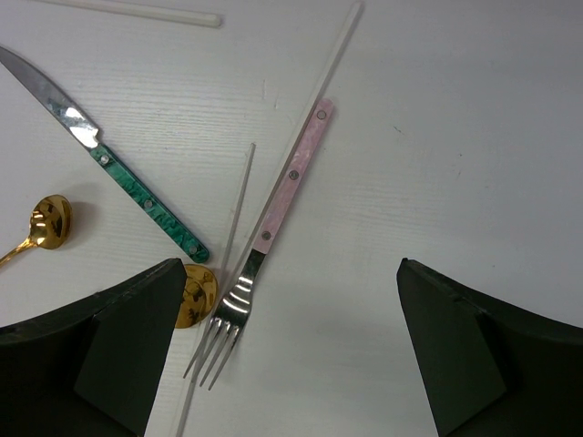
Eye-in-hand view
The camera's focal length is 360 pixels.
left/right distance from the fingertips to the teal handle at (106,158)
=> 13 cm left
lateral delta fingertips to the thin stick at (199,18)
=> 7 cm left
Estimate depth: the teal-handled knife at (41,86).
=> approximately 27 cm
Is the gold spoon handle at (27,245) leftward or rightward of the gripper?
=> left
